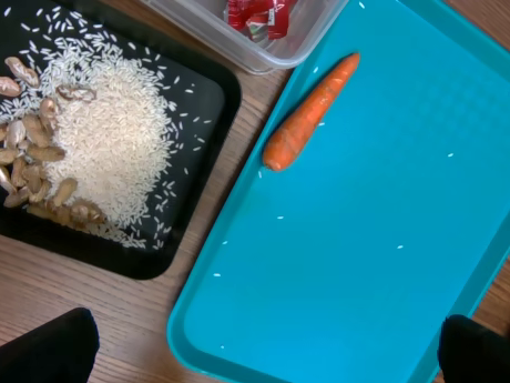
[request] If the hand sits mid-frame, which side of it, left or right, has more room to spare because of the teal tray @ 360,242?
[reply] left
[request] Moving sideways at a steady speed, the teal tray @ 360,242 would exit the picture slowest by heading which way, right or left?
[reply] left
